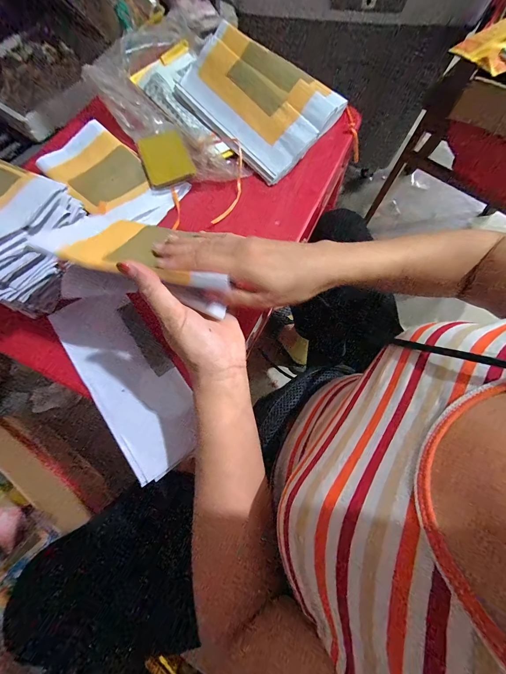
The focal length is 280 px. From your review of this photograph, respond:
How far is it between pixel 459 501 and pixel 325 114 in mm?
515

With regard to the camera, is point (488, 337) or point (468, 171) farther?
point (468, 171)

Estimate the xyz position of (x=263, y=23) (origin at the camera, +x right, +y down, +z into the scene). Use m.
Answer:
(0.027, -0.826, 0.741)

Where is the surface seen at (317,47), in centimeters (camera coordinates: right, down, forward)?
(17.1, -77.2, 75.0)

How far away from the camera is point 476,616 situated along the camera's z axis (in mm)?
111

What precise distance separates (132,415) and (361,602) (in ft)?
0.86

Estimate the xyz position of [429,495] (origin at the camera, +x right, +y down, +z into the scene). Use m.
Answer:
(0.092, 0.083, 0.148)

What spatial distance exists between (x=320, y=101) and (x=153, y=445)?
21.41 inches

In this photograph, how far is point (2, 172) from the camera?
1.017 feet

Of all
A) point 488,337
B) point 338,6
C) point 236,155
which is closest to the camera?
point 488,337

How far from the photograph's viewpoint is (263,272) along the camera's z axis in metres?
0.26

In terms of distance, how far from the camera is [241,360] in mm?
265

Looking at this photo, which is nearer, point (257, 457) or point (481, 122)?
point (257, 457)

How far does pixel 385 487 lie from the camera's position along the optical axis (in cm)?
16.7

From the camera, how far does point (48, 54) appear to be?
101.1 centimetres

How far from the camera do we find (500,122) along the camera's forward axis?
0.55 metres

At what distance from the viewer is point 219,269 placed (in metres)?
0.25

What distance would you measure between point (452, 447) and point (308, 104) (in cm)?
50.3

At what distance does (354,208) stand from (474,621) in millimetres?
1176

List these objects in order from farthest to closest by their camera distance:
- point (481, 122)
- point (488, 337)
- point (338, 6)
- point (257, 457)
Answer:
point (338, 6)
point (481, 122)
point (257, 457)
point (488, 337)

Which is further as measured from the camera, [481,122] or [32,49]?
[32,49]

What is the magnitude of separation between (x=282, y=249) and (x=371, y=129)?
1008 mm

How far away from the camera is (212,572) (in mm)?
234
